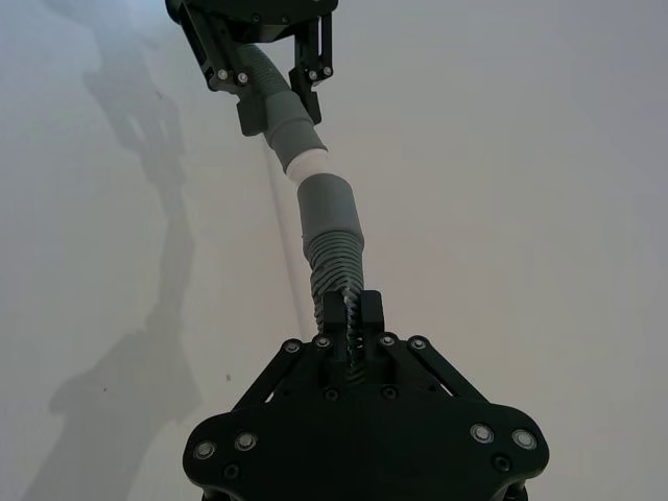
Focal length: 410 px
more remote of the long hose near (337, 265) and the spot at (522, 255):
The spot at (522, 255).
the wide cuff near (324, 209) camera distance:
0.188 m.
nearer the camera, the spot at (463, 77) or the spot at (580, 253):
The spot at (580, 253).
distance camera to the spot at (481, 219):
0.449 m.
